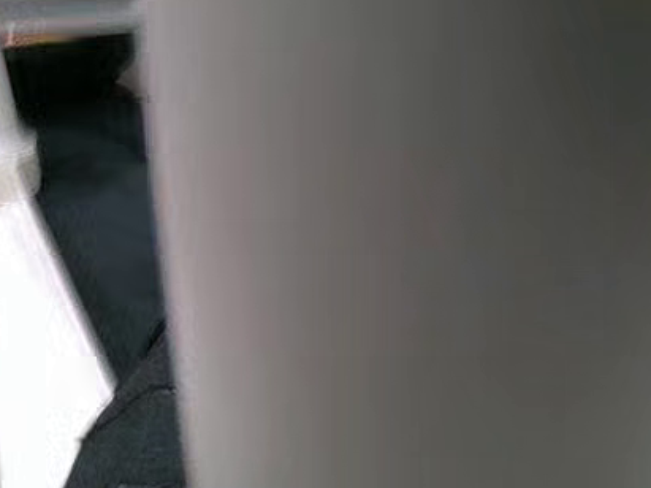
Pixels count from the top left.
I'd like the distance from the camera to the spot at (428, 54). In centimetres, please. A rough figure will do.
5 centimetres

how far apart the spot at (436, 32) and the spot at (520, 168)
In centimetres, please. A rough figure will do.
1 centimetre

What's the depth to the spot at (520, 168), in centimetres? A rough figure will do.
5 centimetres

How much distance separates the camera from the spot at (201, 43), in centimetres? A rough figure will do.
5 centimetres

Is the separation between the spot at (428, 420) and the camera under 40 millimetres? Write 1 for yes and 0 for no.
0

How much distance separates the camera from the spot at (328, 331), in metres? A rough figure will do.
0.05 metres

